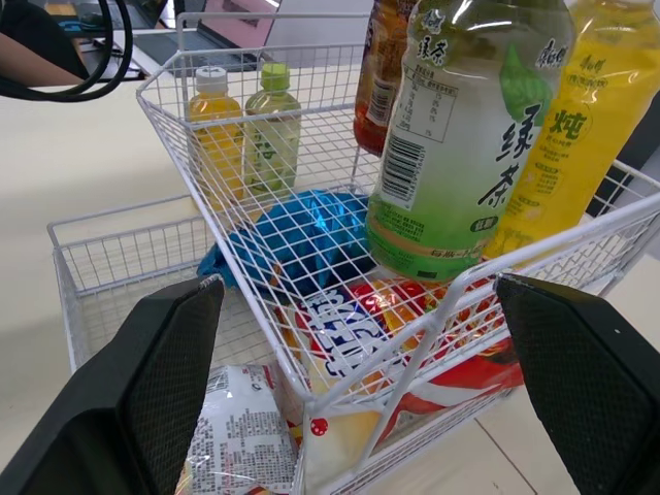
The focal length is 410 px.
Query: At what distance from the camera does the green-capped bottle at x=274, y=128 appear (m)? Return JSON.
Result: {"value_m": 0.387}
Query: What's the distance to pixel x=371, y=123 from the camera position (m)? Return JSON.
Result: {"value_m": 0.290}
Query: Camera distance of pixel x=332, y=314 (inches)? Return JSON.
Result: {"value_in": 10.3}
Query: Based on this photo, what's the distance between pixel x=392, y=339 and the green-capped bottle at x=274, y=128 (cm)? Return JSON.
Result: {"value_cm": 31.2}
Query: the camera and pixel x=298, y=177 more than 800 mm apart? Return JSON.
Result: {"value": false}
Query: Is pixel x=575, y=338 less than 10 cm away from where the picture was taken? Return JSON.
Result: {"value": true}
